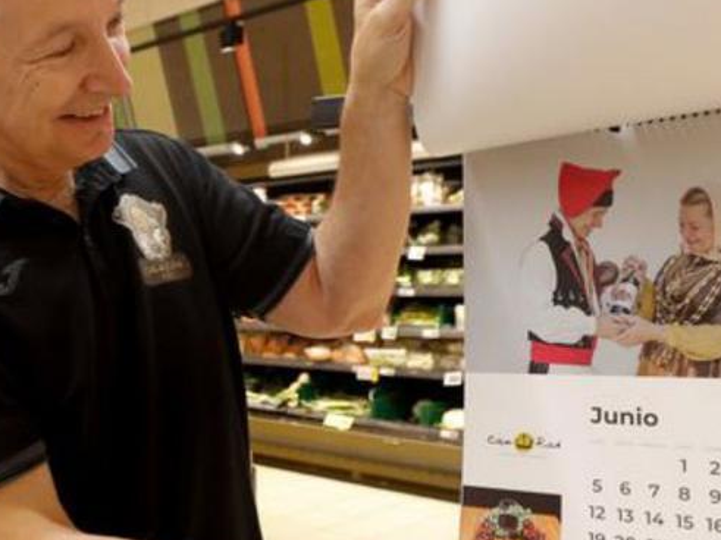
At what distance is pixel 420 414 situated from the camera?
23.7 ft

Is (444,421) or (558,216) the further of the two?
(444,421)

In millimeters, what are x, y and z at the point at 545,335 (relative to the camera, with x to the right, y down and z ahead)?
(189, 70, 1101)

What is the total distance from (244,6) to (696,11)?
7.29 metres

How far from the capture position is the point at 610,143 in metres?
1.09

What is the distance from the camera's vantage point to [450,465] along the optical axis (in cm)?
691

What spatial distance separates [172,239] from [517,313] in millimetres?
402

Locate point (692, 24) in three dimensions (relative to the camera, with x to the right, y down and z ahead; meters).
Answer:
(0.27, -0.20, 0.90)

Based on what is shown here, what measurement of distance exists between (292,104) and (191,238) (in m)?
6.81

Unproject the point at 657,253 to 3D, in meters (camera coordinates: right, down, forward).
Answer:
(0.29, -0.02, 1.07)

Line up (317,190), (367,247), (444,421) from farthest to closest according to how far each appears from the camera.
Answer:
(317,190)
(444,421)
(367,247)

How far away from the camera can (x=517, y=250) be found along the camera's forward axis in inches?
44.4

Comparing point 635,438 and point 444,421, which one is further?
point 444,421

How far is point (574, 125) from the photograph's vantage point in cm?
107

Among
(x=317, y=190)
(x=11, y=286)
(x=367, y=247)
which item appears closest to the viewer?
(x=11, y=286)

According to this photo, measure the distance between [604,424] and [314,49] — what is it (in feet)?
22.5

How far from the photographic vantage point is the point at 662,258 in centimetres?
106

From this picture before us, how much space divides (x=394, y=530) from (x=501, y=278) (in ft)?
17.7

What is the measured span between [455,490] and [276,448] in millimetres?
1766

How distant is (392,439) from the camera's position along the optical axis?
726cm

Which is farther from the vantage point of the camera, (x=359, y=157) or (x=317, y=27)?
(x=317, y=27)

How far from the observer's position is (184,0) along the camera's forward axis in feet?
32.7

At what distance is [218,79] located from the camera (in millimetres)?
8438
